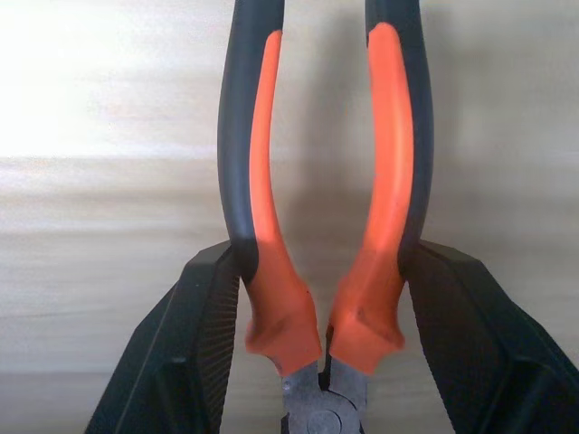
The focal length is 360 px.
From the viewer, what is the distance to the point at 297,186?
124 millimetres

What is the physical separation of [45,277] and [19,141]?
50 mm

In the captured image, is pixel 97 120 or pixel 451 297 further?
pixel 97 120

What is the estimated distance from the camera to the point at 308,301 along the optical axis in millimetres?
87

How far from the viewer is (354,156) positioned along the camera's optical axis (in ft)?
0.41

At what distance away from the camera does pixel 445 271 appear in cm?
7.5

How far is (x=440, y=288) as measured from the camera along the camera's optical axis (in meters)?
0.08

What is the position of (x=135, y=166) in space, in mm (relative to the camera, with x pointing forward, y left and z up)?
(129, 54, 18)

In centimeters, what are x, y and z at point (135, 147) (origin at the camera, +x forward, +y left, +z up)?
(12.8, 5.4, 2.5)

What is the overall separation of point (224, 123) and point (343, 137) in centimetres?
5.7

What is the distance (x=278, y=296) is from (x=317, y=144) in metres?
0.06

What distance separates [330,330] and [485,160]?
0.272ft

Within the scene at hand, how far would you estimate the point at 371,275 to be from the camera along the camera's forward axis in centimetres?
8.3

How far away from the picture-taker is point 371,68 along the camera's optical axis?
8.3cm

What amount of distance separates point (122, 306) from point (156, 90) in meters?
0.08

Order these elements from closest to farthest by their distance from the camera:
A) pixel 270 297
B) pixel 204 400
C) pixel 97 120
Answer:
pixel 204 400 → pixel 270 297 → pixel 97 120

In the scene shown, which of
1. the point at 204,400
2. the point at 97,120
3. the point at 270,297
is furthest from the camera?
the point at 97,120

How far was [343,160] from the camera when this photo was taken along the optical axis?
0.406 feet

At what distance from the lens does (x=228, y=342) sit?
8.0 cm

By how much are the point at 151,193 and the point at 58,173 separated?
0.03 meters

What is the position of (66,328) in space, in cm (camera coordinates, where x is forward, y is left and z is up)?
(13.1, 8.1, -4.1)

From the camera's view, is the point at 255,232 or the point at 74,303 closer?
the point at 255,232

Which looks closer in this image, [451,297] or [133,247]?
[451,297]
